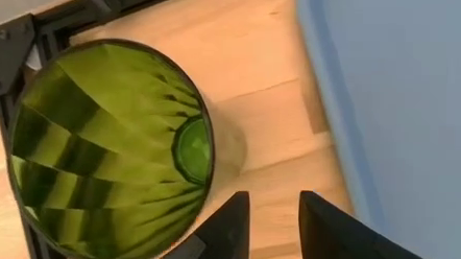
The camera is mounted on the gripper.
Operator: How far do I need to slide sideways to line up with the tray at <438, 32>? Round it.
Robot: It's 14 cm right.
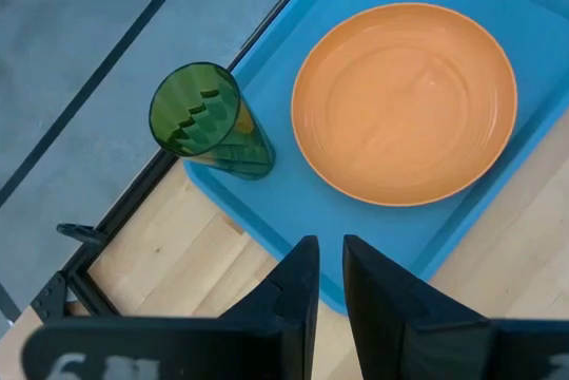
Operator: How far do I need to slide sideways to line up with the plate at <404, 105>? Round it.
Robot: It's 12 cm right.
